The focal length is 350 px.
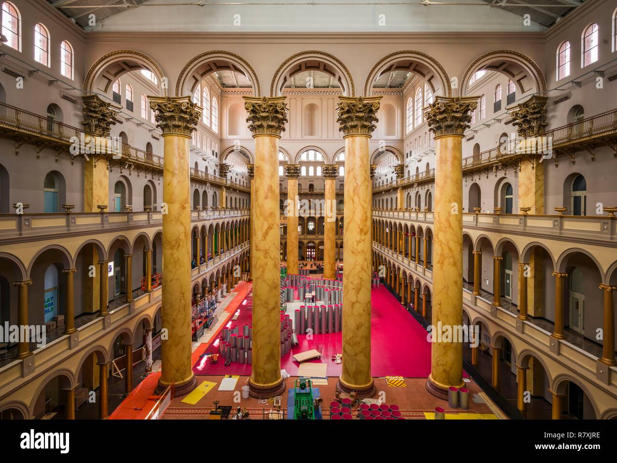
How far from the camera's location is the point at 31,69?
1294 cm

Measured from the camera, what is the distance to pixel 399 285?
3090cm

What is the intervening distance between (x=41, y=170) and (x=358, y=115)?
40.7ft

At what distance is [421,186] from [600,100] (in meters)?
18.9

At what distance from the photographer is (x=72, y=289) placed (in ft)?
38.2

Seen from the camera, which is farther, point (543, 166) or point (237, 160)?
point (237, 160)

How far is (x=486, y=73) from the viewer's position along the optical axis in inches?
820

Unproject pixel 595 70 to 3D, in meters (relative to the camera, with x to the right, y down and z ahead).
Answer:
(10.70, -5.98, 12.86)

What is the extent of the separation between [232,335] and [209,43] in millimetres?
12771

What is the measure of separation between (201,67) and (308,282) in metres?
19.3

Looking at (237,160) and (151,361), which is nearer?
(151,361)

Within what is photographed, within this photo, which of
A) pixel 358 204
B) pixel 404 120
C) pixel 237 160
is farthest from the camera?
pixel 237 160

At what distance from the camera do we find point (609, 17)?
12523mm

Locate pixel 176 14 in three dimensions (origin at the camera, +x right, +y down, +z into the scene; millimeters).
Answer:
(-4839, -7954, 12766)

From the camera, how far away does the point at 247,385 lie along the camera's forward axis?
12637 mm

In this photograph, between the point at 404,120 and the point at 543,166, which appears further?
the point at 404,120

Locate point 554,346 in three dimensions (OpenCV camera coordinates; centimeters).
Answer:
(817, 383, 1149)

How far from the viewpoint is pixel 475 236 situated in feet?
57.6

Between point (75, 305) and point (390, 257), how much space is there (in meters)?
26.1

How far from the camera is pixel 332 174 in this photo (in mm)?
32302

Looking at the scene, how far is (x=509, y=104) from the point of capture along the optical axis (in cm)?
1866

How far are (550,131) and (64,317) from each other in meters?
20.5

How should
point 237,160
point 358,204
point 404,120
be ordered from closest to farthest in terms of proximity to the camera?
point 358,204 → point 404,120 → point 237,160
